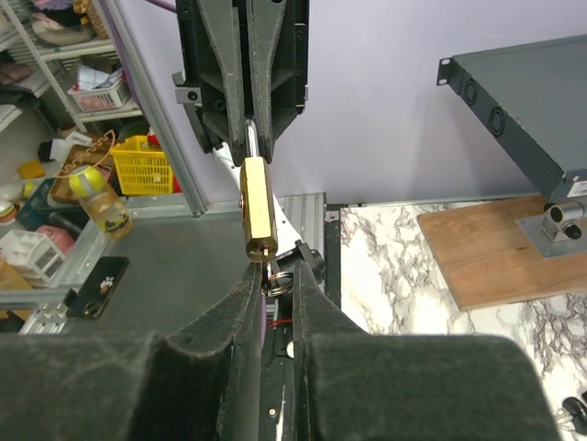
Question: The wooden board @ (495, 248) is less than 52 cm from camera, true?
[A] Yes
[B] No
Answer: [B]

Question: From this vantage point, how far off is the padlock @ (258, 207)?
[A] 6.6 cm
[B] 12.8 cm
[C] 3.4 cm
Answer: [B]

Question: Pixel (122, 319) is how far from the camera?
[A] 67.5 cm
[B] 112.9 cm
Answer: [A]

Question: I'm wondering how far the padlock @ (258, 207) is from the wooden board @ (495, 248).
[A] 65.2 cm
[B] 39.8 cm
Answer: [A]

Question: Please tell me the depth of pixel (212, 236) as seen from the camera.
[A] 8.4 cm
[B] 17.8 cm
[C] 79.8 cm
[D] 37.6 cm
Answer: [C]

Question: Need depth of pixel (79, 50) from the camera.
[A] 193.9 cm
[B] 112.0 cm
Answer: [A]

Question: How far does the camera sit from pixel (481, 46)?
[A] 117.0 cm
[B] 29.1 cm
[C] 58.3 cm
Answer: [C]

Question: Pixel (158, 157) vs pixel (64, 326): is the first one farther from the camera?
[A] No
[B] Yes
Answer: [B]

